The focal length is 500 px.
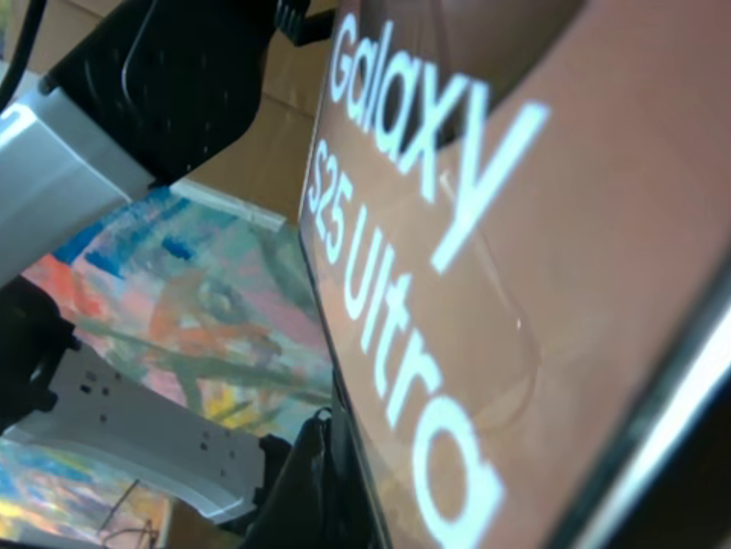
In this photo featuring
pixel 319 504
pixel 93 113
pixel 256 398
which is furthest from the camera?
pixel 256 398

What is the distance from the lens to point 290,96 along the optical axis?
0.823 m

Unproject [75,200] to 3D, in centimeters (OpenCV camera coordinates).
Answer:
(-11.0, -2.8, 18.1)

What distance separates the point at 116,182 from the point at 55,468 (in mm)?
1538

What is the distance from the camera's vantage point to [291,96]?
823 millimetres

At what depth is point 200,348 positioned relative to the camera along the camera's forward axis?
1.146m

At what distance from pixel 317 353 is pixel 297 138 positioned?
53.5 centimetres

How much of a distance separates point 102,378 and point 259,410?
101.1cm

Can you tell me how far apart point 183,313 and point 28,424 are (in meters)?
0.823

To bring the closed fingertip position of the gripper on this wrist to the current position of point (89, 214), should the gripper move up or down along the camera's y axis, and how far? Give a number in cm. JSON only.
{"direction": "up", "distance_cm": 5.8}

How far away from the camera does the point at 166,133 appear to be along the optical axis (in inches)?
6.27

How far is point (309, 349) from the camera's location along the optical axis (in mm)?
1175

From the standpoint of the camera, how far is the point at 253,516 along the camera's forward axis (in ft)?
1.333

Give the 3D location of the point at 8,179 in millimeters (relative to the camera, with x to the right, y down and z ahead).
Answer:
(-133, -36, 176)

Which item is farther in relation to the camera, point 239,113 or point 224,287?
point 224,287

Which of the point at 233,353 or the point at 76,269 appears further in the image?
the point at 233,353

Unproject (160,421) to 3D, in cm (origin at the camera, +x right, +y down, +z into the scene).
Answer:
(-15.0, 10.7, 35.2)

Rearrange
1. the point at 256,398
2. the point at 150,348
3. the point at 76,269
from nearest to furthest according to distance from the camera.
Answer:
the point at 76,269 < the point at 150,348 < the point at 256,398

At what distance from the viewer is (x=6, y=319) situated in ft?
0.909

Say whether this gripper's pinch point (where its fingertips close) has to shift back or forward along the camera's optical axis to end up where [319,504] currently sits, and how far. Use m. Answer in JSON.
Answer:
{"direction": "back", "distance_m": 0.028}

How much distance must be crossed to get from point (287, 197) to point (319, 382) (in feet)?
1.711

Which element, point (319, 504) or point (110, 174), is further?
point (110, 174)

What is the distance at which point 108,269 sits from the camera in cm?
99.6

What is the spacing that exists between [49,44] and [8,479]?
4.168 feet

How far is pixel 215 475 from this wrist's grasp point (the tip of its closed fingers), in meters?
0.328

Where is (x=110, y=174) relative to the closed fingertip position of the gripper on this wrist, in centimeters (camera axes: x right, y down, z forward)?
(-8.5, -7.0, 7.4)

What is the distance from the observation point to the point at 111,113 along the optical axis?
6.17 inches
